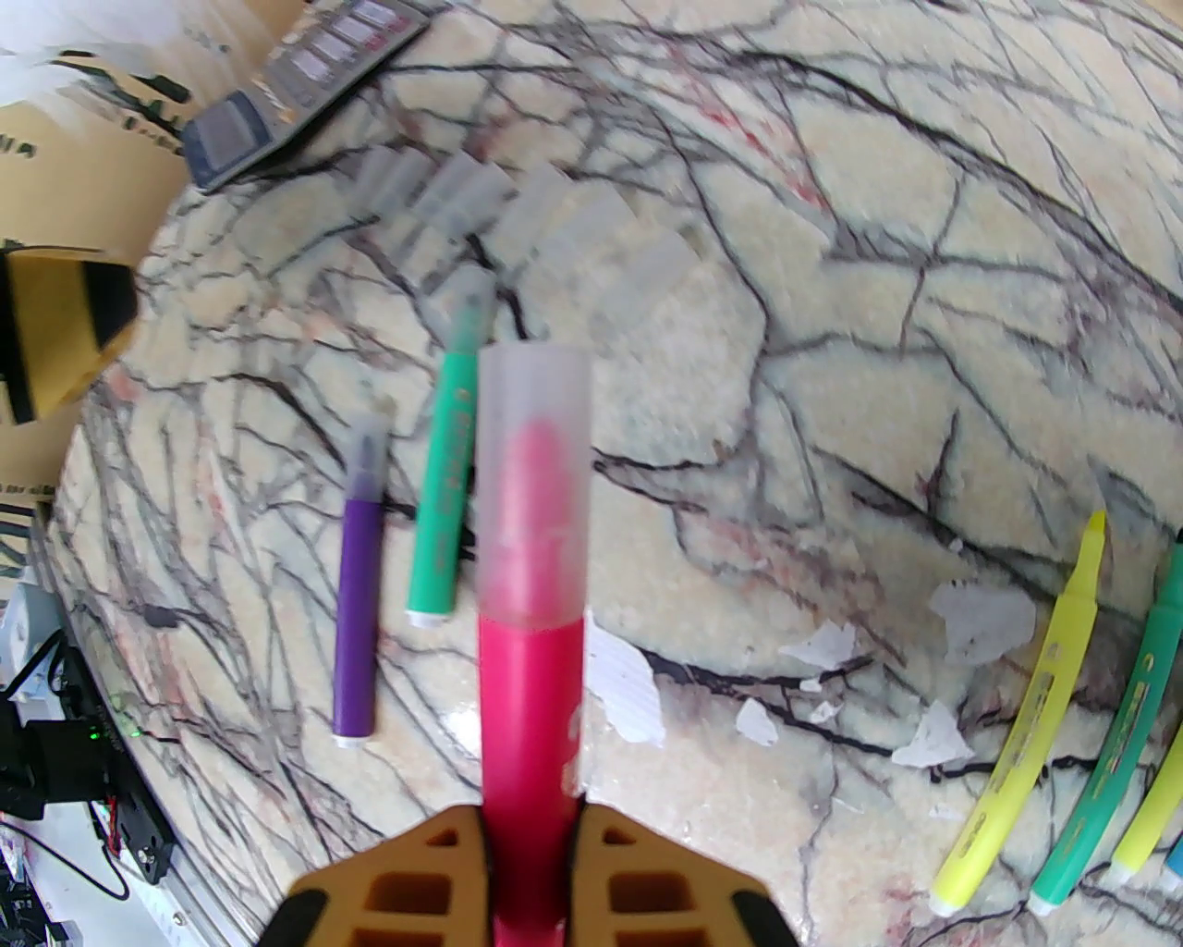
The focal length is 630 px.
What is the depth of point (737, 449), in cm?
18.0
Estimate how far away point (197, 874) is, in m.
0.273
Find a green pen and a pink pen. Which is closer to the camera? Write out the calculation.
Green pen: at (469, 290), depth ≈ 23.9 cm
Pink pen: at (536, 386), depth ≈ 7.5 cm
Comparison: 7.5 < 23.9
Closer to the camera: pink pen
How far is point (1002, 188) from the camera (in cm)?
14.4
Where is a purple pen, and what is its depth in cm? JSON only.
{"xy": [355, 669], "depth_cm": 22.1}
